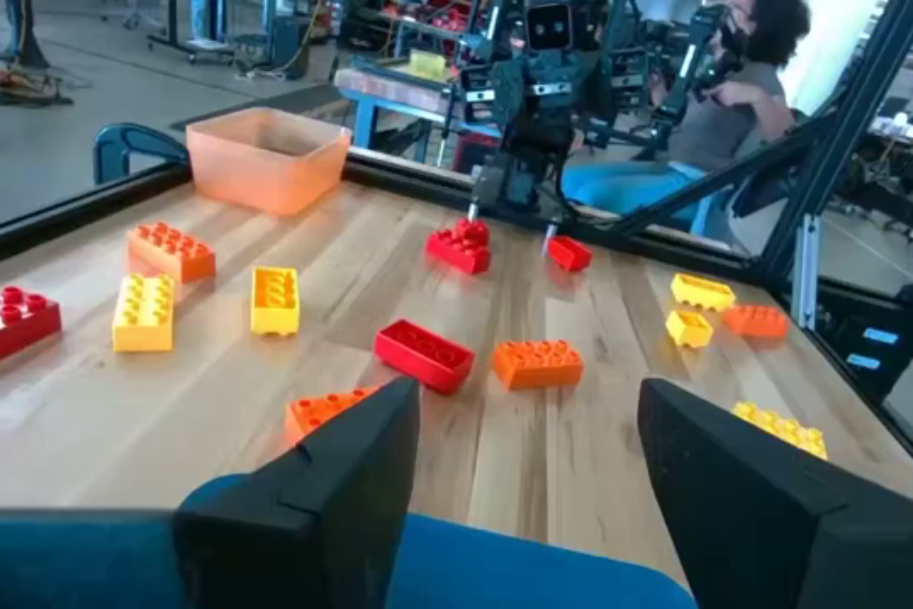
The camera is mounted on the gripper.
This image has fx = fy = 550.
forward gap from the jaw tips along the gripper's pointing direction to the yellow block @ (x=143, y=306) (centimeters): 23.3
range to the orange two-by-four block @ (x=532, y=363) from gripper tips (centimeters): 29.6
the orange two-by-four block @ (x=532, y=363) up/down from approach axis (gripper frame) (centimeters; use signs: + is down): 11.9
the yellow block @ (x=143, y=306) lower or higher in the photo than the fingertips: higher
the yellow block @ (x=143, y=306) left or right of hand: left
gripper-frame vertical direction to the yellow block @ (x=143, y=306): down
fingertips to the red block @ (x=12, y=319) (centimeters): 35.1
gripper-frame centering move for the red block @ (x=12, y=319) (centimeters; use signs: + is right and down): -28.6, 5.7
